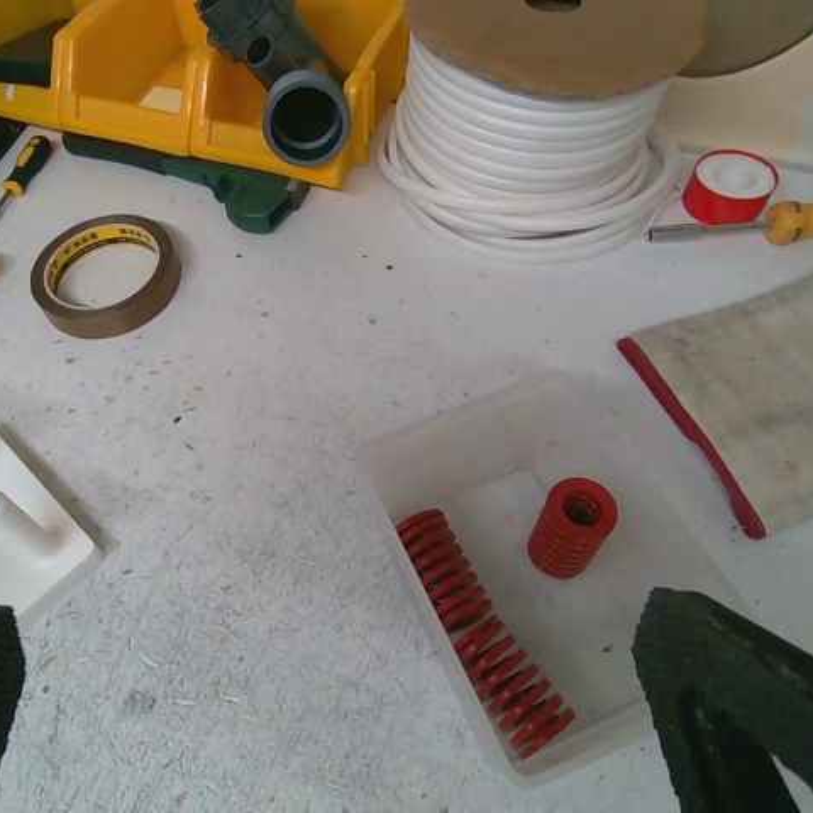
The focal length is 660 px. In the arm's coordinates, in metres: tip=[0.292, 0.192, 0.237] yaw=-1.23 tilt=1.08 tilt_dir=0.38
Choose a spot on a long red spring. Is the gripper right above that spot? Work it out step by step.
Long red spring: at (481, 636)
Spot straight below the gripper: (357, 780)
Offset right in the picture ≈ 0.056 m
Offset up in the picture ≈ 0.053 m
Picture right, in the arm's axes = (cos(yaw), sin(yaw)) = (cos(-1.23), sin(-1.23)) = (0.334, -0.942)
Picture up, in the arm's axes = (-sin(yaw), cos(yaw)) = (0.942, 0.334)
Move = offset right × picture right + offset up × picture up = 0.056 × (0.334, -0.942) + 0.053 × (0.942, 0.334) = (0.069, -0.035) m
Target = tip + move = (0.292, 0.192) + (0.069, -0.035) = (0.361, 0.157) m
Distance to move = √(0.069² + (-0.035)²) = 0.077 m
Lined up (within 0.02 m)? 0.077 ≥ 0.02, so no
